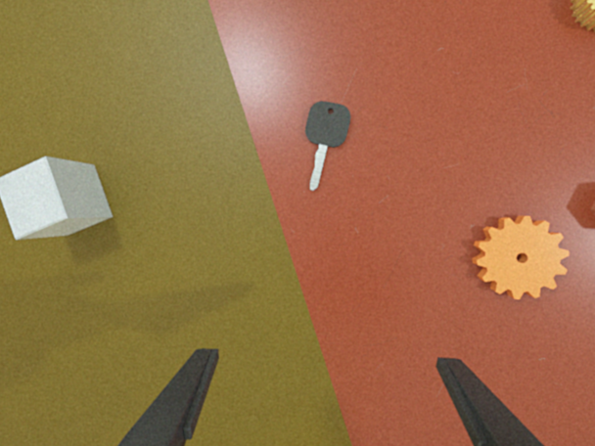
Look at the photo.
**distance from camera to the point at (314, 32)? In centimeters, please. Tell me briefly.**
The point at (314, 32) is at a depth of 20.8 centimeters.

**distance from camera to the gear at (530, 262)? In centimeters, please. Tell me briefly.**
The gear at (530, 262) is at a depth of 18.7 centimeters.

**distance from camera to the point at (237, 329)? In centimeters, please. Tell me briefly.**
The point at (237, 329) is at a depth of 22.5 centimeters.

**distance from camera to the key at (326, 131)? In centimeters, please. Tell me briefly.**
The key at (326, 131) is at a depth of 20.6 centimeters.

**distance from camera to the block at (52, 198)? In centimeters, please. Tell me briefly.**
The block at (52, 198) is at a depth of 19.7 centimeters.

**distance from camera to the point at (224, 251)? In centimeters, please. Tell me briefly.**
The point at (224, 251) is at a depth of 22.4 centimeters.

